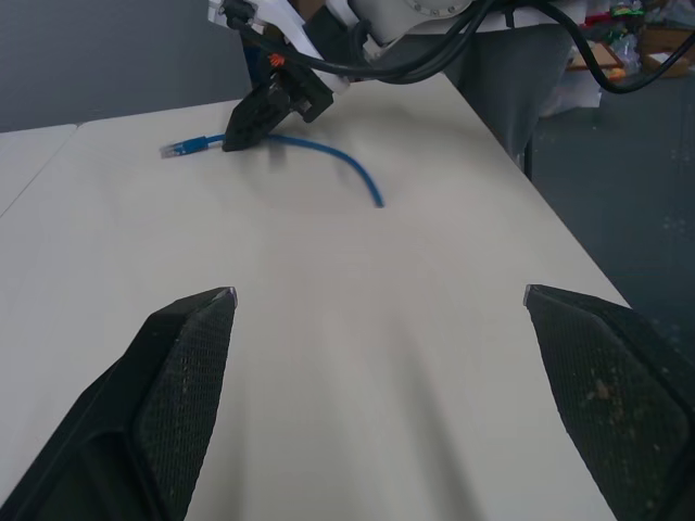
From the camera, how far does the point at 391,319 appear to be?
232 mm

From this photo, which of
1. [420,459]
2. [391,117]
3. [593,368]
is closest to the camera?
[593,368]

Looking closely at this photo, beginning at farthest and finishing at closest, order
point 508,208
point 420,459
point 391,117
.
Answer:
1. point 391,117
2. point 508,208
3. point 420,459

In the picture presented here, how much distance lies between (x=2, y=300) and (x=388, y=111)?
13.87 inches

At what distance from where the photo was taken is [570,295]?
0.091 metres

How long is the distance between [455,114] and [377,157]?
0.379ft

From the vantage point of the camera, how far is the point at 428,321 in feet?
0.750

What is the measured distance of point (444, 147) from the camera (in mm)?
368

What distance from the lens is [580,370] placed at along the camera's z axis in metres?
0.078

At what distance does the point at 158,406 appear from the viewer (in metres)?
0.062

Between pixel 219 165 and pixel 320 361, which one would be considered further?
pixel 219 165

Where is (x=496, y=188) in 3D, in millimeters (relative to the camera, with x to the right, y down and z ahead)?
(112, -56, 321)

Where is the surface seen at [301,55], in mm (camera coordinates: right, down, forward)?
(-29, -128, 264)

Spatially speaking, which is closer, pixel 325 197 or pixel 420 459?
pixel 420 459

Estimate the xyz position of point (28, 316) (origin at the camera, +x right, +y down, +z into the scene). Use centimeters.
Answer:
(-19.7, 3.4, 26.2)

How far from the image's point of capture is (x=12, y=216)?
35.3cm

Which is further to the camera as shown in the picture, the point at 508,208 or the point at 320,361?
the point at 508,208

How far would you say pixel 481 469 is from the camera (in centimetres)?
17.0

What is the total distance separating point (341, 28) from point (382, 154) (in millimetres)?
109

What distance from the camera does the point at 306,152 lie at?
14.76 inches

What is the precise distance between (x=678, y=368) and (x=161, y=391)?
7.7cm

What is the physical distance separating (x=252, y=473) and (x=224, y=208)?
0.666ft

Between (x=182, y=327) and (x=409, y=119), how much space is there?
1.239ft
